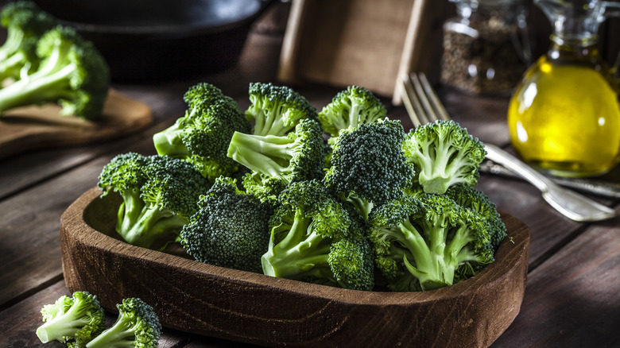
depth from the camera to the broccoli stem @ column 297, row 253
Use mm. 540 millimetres
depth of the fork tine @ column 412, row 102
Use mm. 825 millimetres
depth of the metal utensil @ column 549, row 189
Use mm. 730 millimetres
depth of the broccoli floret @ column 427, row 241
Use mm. 551 millimetres
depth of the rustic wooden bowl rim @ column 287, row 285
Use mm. 518 millimetres
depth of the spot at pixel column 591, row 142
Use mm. 740 millimetres
